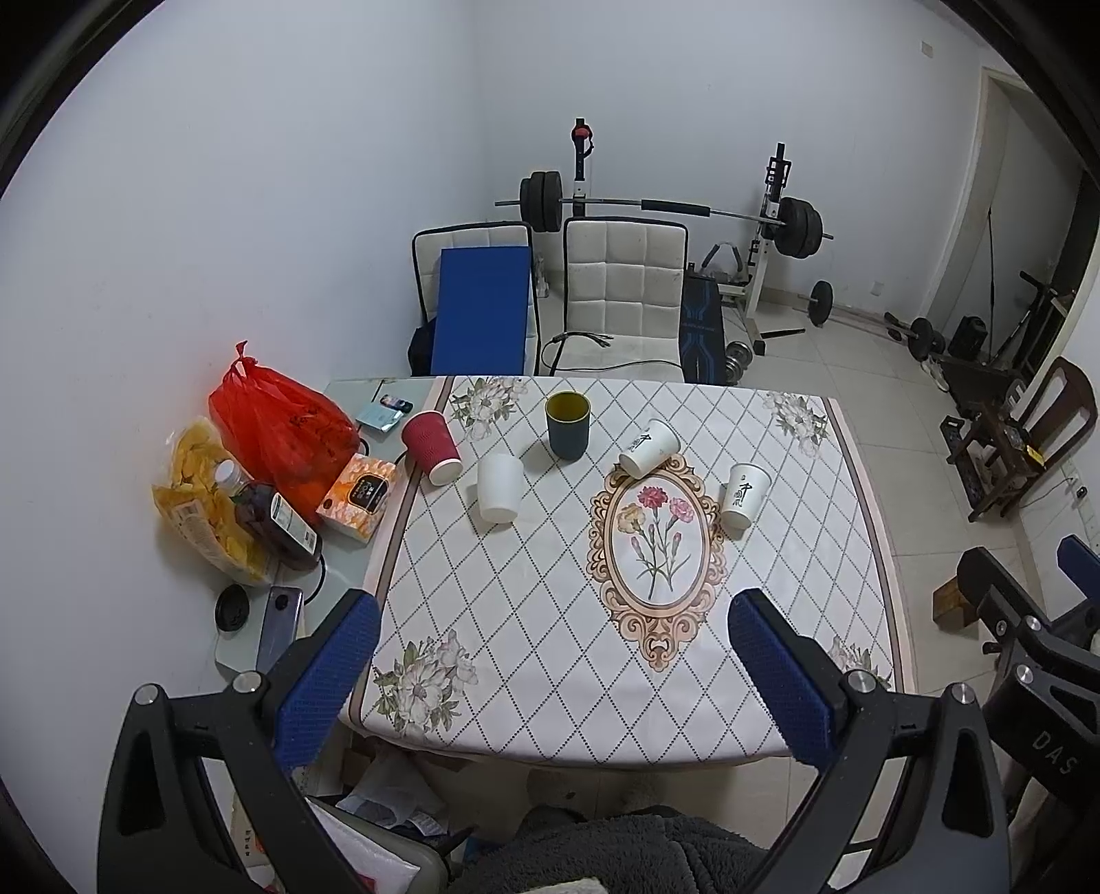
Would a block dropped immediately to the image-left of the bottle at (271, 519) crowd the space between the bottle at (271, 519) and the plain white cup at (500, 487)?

no

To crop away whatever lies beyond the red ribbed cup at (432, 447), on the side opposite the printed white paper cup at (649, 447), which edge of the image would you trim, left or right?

left

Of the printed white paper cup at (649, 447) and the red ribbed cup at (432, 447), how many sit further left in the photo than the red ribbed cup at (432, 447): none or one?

none

